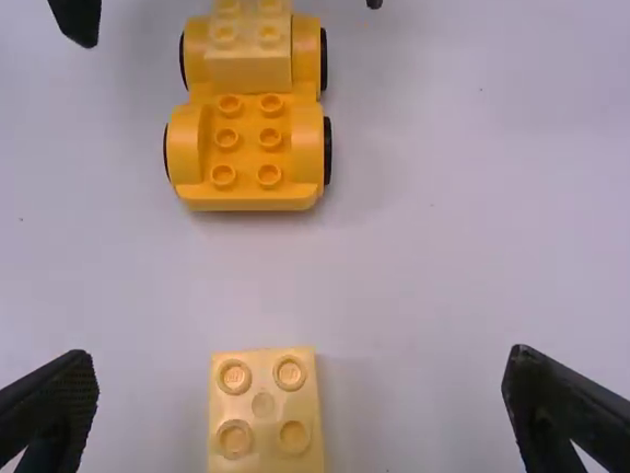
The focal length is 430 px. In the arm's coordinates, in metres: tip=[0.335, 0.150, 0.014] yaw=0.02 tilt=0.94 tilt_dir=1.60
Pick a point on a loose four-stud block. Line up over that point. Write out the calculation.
Loose four-stud block: at (265, 414)
Where the gripper would land: (300, 388)
Gap right in the picture ≈ -0.010 m
Gap up in the picture ≈ -0.007 m
Picture right, in the arm's axes = (cos(yaw), sin(yaw)) = (cos(0.02), sin(0.02)) = (1.000, 0.020)
Picture up, in the arm's axes = (-sin(yaw), cos(yaw)) = (-0.020, 1.000)
Move = gap right × picture right + gap up × picture up = -0.010 × (1.000, 0.020) + (-0.007) × (-0.020, 1.000) = (-0.010, -0.007) m
New position = tip + move = (0.335, 0.150) + (-0.010, -0.007) = (0.325, 0.143) m
Distance to move = √((-0.010)² + (-0.007)²) = 0.012 m
Already lined up (within 0.02 m)? 0.012 < 0.02, so yes
